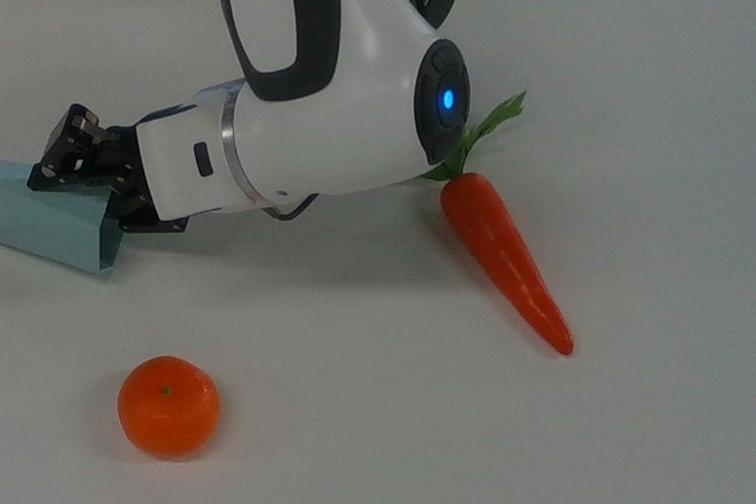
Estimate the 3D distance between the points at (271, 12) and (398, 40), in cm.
7.5
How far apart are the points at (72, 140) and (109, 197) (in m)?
0.093
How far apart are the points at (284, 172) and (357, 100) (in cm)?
7.5
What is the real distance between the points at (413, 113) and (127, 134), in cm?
23.3
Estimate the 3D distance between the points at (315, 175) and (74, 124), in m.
0.195
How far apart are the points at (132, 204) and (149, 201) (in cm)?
5.5
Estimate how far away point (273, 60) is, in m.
0.674
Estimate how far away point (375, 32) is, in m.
0.654
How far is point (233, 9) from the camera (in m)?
0.681
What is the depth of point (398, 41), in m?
0.651
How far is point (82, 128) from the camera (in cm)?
80.4
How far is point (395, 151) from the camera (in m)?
0.665
